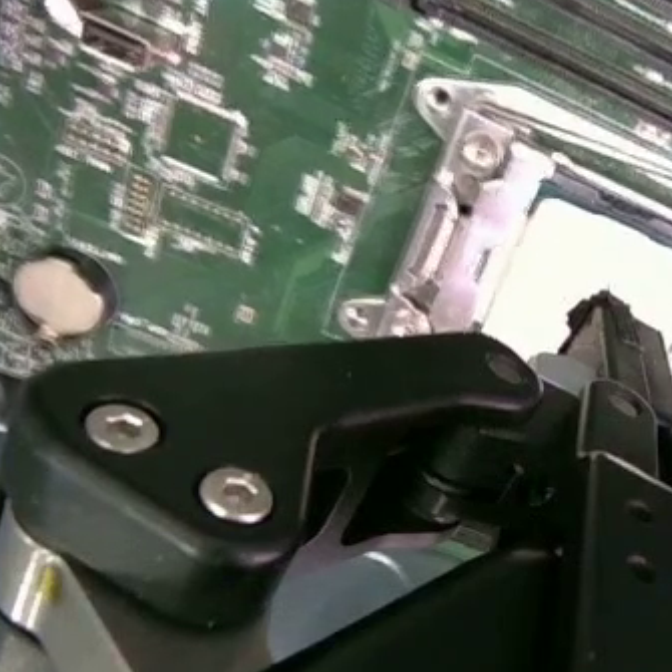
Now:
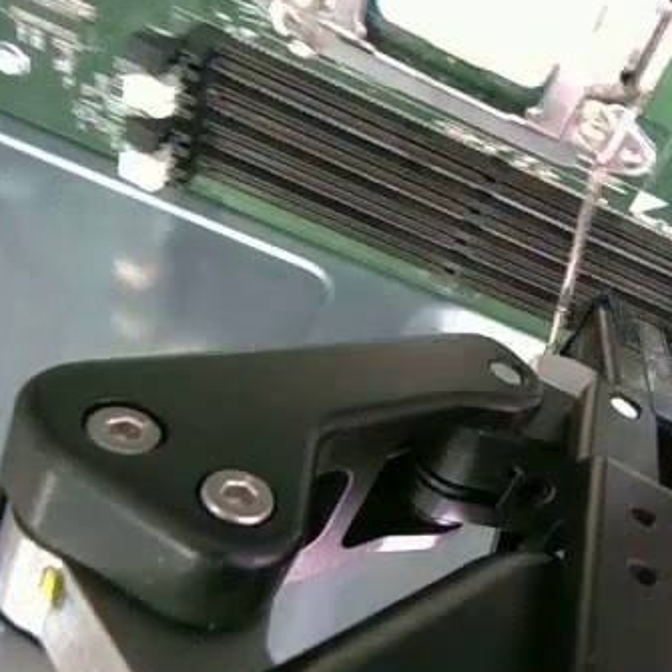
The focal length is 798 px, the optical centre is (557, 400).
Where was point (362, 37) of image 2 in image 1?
hidden
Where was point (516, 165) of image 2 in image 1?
hidden
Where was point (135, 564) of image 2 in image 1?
on the gripper
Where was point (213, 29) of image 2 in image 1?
hidden
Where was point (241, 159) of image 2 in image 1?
hidden
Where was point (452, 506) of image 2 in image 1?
moved
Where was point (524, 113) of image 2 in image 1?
hidden
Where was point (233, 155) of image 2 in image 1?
hidden
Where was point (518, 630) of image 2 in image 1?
on the gripper
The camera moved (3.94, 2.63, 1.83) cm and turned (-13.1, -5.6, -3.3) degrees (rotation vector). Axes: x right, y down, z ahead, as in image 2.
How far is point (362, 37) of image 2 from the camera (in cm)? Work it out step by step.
Same point in image 1: hidden, so can't triangulate
Estimated depth ≈ 17.4 cm
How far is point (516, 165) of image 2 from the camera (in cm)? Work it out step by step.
Same point in image 1: hidden, so can't triangulate
Estimated depth ≈ 19.8 cm
